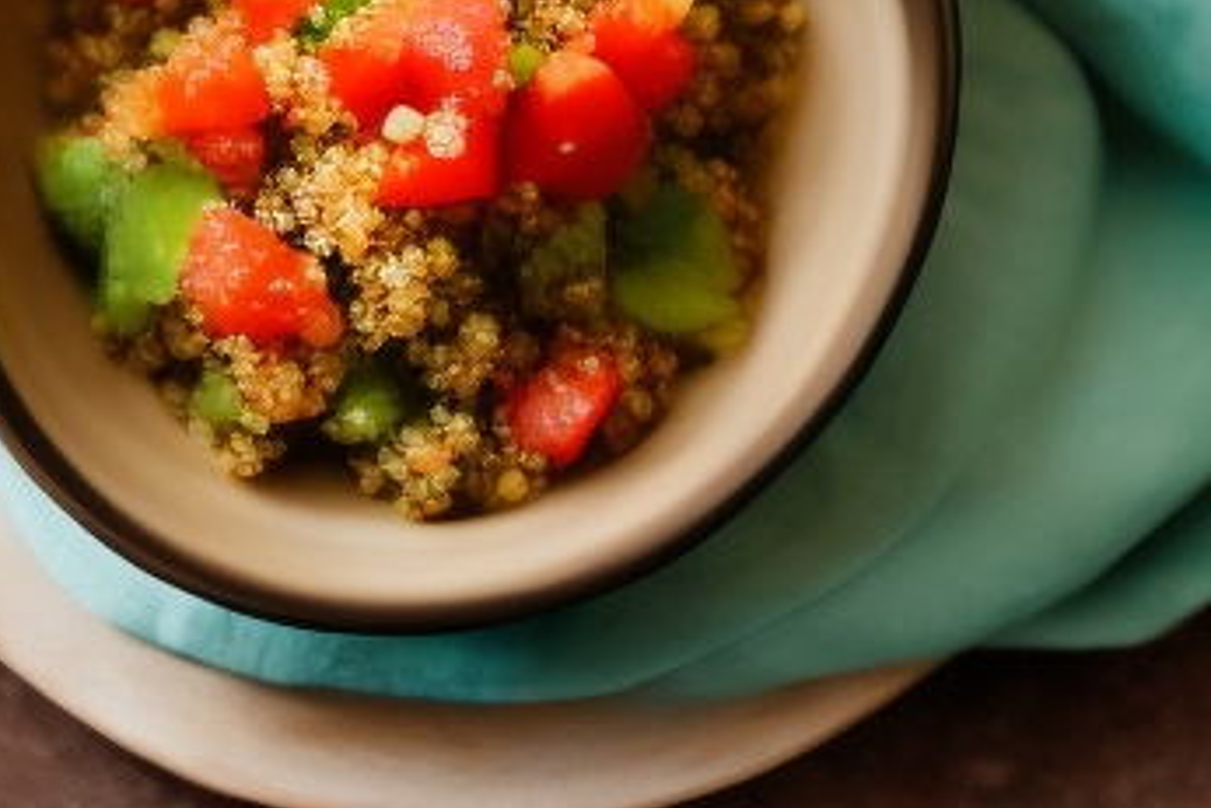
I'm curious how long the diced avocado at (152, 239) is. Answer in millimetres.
27 millimetres

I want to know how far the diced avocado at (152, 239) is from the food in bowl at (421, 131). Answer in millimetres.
43 millimetres

